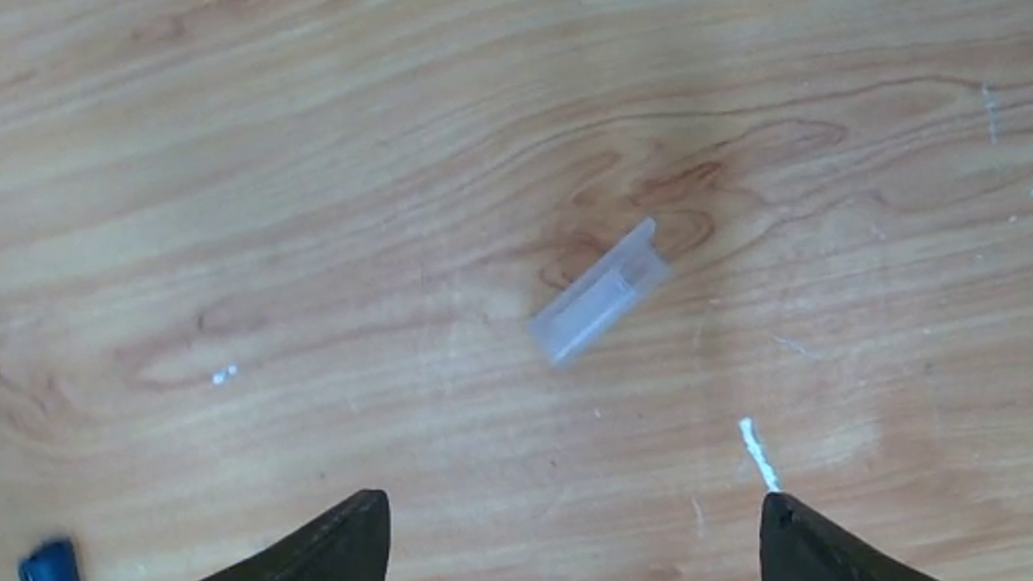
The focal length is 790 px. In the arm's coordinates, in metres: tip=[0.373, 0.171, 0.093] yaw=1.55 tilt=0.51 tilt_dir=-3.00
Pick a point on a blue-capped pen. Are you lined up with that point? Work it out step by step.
Blue-capped pen: at (47, 573)
Where the gripper would land: (580, 382)
Gap right in the picture ≈ -0.171 m
Gap up in the picture ≈ -0.069 m
Picture right, in the arm's axes = (cos(yaw), sin(yaw)) = (cos(1.55), sin(1.55)) = (0.021, 1.000)
Picture up, in the arm's axes = (-sin(yaw), cos(yaw)) = (-1.000, 0.021)
Move = gap right × picture right + gap up × picture up = -0.171 × (0.021, 1.000) + (-0.069) × (-1.000, 0.021) = (0.065, -0.172) m
Goal = tip + move = (0.373, 0.171) + (0.065, -0.172) = (0.438, -0.001) m
Distance to move = √(0.065² + (-0.172)²) = 0.184 m
Lined up (within 0.02 m)? 0.184 ≥ 0.02, so no
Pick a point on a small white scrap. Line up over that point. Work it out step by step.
Small white scrap: at (744, 424)
Where the gripper would land: (580, 382)
Gap right in the picture ≈ 0.045 m
Gap up in the picture ≈ -0.011 m
Picture right, in the arm's axes = (cos(yaw), sin(yaw)) = (cos(1.55), sin(1.55)) = (0.021, 1.000)
Picture up, in the arm's axes = (-sin(yaw), cos(yaw)) = (-1.000, 0.021)
Move = gap right × picture right + gap up × picture up = 0.045 × (0.021, 1.000) + (-0.011) × (-1.000, 0.021) = (0.012, 0.045) m
Goal = tip + move = (0.373, 0.171) + (0.012, 0.045) = (0.385, 0.216) m
Distance to move = √(0.012² + 0.045²) = 0.047 m
Lined up already (within 0.02 m)? 0.047 ≥ 0.02, so no
